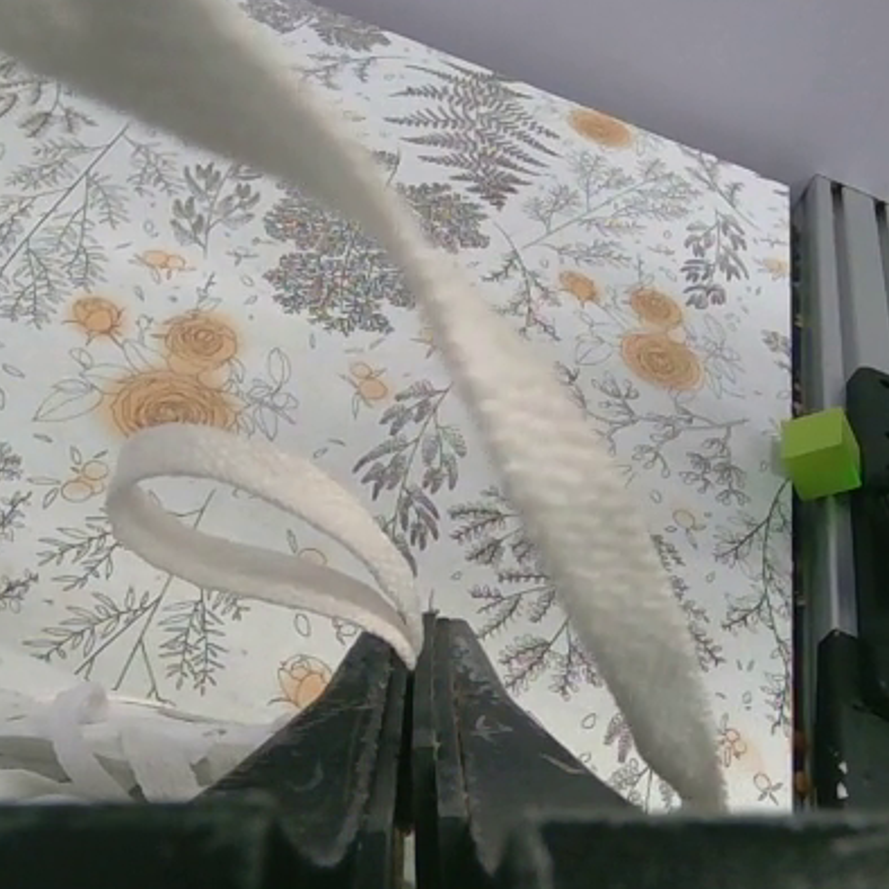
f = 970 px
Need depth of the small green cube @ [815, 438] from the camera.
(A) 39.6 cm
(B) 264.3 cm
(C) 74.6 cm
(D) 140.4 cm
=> A
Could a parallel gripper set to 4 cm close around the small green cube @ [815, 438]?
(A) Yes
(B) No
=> A
